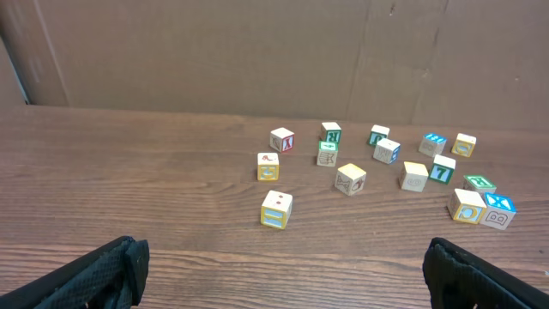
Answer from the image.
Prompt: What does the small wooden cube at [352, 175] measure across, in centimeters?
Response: 4.4 centimeters

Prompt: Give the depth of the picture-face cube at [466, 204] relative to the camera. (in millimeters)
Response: 345 millimeters

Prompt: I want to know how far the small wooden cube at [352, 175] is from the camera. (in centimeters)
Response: 38.3 centimeters

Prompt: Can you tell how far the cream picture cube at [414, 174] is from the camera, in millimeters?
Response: 395 millimeters

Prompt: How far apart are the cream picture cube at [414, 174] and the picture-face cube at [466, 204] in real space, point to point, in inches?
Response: 2.9 inches

